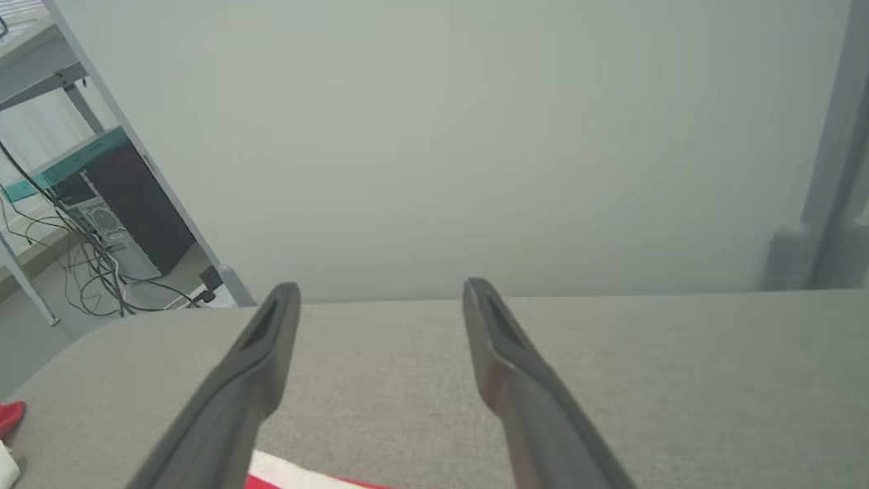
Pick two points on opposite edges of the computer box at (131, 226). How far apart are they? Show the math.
Real size ~ 44.3 cm
Endpoints: (89, 162), (164, 275)
Size in the image = sqrt((164 - 89)**2 + (275 - 162)**2) = 136 px
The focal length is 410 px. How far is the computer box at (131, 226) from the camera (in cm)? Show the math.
Distance from the camera = focal length * real size / size in the image = 410 * 44.3 / 136 = 133.6 cm
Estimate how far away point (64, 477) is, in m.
0.32
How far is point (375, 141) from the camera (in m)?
0.58
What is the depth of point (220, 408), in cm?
7.0
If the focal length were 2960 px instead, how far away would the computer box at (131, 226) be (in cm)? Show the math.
Distance from the camera = focal length * real size / size in the image = 2960 * 44.3 / 136 = 964.2 cm
